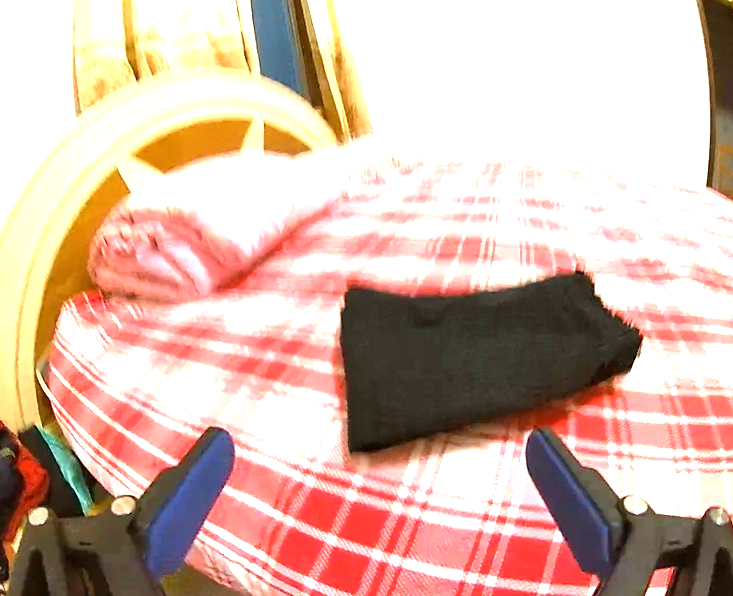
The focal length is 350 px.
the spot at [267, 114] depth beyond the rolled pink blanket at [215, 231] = 70.4 cm.
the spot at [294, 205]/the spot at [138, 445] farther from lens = The spot at [294, 205].
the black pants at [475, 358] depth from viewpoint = 31.7 cm.
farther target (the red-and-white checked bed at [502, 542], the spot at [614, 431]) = The spot at [614, 431].
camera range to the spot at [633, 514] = 5.7 cm.
